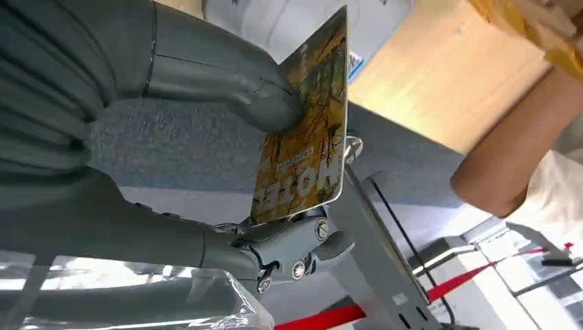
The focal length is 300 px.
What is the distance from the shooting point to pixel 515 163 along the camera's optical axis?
0.458 m

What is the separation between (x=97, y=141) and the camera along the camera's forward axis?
1097mm

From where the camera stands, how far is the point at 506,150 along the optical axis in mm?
455

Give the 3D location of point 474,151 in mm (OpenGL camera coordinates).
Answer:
(304, 26, -494)

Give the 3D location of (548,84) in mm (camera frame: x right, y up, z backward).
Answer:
(350, 113, -402)

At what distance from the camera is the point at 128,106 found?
1034mm

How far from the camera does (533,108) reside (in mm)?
420

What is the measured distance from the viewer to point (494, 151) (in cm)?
46.5

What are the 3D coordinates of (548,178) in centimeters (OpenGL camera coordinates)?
(41.8, -1.9, -48.0)

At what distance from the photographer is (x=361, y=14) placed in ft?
0.633

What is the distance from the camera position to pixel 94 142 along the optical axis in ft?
3.579

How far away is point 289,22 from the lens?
0.179m
